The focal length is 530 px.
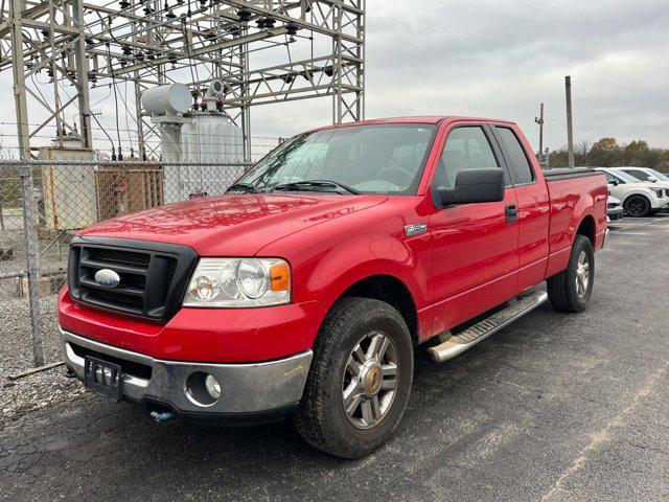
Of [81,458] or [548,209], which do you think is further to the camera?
[548,209]

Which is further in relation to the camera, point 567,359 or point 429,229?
point 567,359

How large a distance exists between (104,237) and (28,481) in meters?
1.30

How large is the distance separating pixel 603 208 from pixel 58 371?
18.9ft

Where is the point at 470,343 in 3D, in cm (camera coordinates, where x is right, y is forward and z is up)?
(90, 351, -61)

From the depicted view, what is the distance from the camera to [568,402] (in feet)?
11.3

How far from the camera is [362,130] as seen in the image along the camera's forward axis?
3.93 metres

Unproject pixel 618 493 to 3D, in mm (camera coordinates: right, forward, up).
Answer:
(1332, 2484, -1136)

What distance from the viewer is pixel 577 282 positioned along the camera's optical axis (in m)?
5.48

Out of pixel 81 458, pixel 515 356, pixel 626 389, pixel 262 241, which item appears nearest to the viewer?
pixel 262 241

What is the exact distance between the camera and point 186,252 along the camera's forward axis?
238cm

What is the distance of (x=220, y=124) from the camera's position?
10.3m

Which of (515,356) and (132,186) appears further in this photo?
(132,186)

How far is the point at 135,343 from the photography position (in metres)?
2.43

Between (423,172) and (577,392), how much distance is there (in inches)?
72.6

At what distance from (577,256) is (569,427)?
2643mm

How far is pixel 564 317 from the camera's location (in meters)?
5.47

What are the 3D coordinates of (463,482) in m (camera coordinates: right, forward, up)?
(0.63, 2.60, -1.14)

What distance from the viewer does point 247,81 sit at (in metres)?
18.3

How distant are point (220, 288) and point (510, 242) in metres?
2.51

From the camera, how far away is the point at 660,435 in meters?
3.00

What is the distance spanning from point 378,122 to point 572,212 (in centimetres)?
240

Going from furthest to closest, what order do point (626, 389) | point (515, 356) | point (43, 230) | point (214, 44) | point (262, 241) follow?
point (214, 44)
point (43, 230)
point (515, 356)
point (626, 389)
point (262, 241)
